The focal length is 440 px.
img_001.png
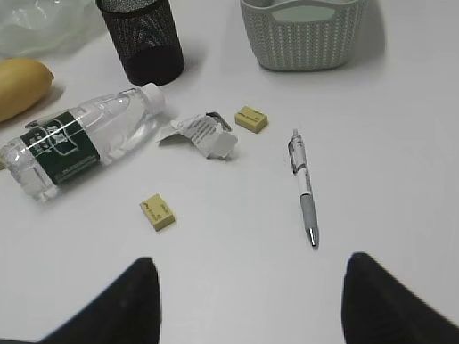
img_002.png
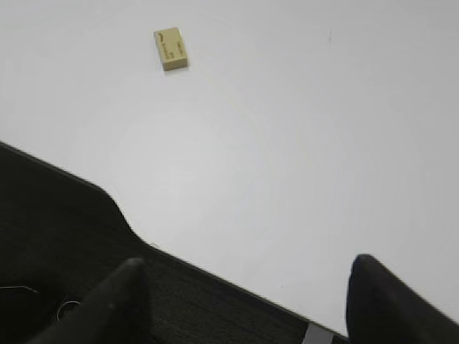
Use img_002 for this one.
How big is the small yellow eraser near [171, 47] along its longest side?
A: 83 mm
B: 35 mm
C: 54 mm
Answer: B
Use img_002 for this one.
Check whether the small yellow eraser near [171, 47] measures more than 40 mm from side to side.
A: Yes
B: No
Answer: B
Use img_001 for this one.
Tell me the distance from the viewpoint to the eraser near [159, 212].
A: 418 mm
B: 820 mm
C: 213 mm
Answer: A
